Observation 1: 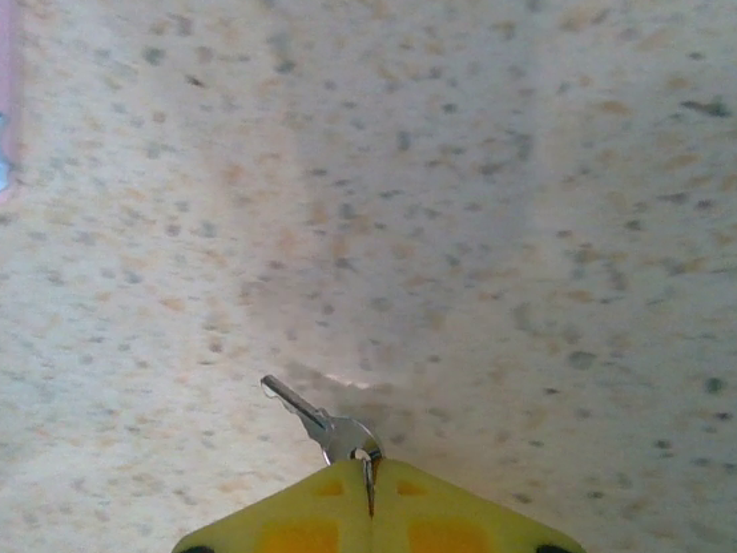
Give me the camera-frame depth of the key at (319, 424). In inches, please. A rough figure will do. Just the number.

4

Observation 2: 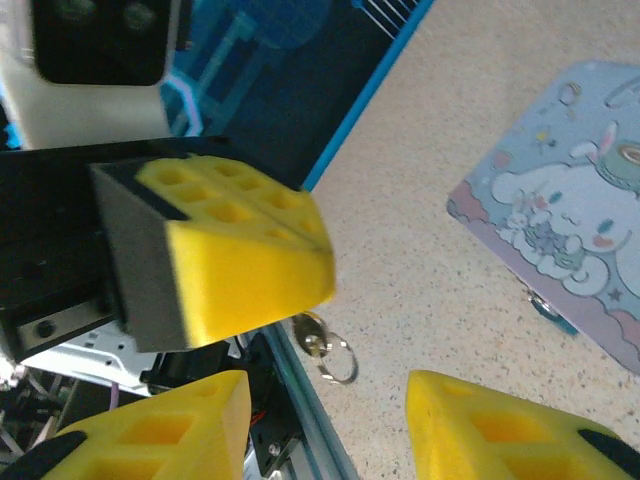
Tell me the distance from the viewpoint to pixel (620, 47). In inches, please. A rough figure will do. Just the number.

13

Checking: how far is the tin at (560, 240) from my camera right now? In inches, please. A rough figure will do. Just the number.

8

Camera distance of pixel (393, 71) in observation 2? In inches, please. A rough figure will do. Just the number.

26

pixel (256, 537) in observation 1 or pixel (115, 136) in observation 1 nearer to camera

pixel (256, 537) in observation 1

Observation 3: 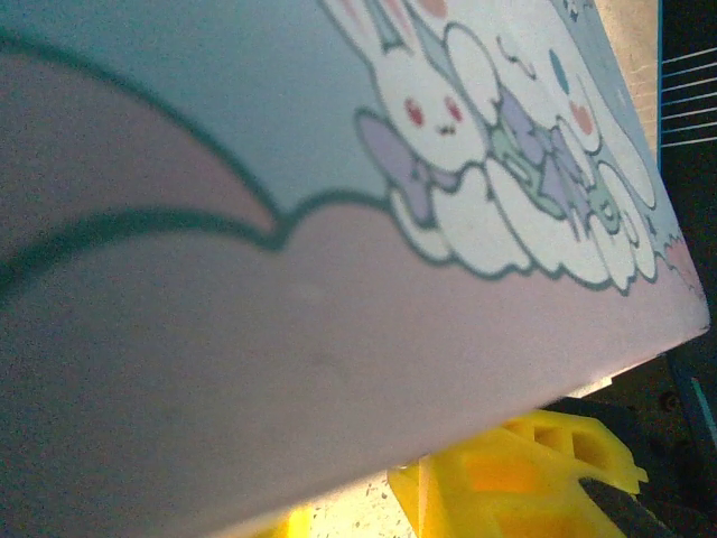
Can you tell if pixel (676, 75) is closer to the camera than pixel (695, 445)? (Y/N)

N

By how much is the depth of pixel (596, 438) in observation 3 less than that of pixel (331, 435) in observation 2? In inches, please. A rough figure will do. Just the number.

10

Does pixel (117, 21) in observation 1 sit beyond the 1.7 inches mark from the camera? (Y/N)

Y

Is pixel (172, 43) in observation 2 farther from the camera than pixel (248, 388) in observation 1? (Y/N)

Y

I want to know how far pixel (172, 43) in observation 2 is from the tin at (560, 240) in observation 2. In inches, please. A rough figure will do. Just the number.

8

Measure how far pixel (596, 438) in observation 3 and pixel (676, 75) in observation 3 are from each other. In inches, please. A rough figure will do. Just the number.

26

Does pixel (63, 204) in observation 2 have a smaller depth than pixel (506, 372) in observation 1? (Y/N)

N

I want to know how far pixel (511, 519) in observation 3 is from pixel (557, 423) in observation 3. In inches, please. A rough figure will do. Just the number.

3

